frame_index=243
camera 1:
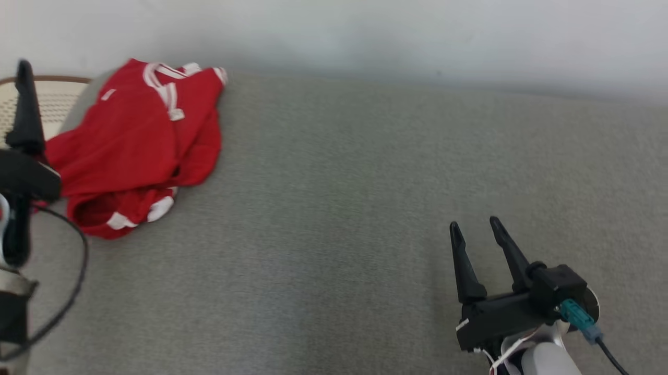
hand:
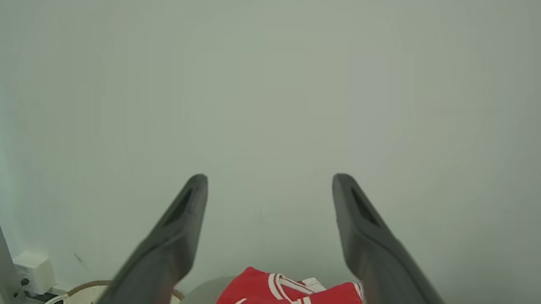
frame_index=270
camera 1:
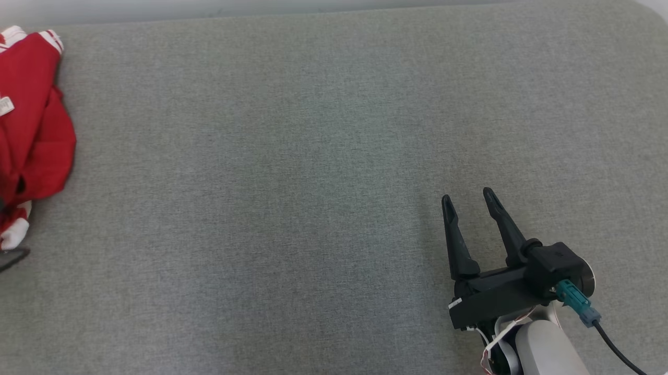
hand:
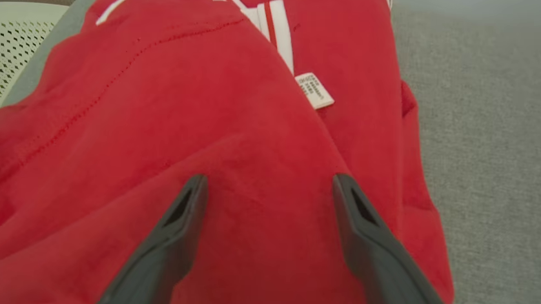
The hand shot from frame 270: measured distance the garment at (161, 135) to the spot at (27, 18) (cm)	51.9
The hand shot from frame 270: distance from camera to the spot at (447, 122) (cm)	18.0
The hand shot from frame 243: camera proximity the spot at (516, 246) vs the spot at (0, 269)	spot at (516, 246)
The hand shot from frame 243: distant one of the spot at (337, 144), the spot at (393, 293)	spot at (337, 144)
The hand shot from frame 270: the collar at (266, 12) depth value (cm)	17.7
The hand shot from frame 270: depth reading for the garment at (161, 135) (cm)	14.5
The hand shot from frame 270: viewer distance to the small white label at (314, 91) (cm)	15.3
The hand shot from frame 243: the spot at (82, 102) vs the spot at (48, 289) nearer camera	spot at (82, 102)
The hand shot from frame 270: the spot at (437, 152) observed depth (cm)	17.0
